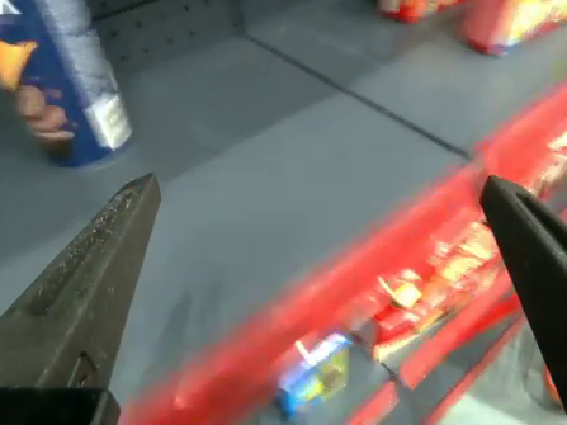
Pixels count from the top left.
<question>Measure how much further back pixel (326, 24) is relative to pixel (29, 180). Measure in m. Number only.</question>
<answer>0.142</answer>
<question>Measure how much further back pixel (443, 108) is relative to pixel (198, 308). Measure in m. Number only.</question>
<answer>0.110</answer>
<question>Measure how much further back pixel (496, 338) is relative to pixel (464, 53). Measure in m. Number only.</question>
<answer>0.640</answer>
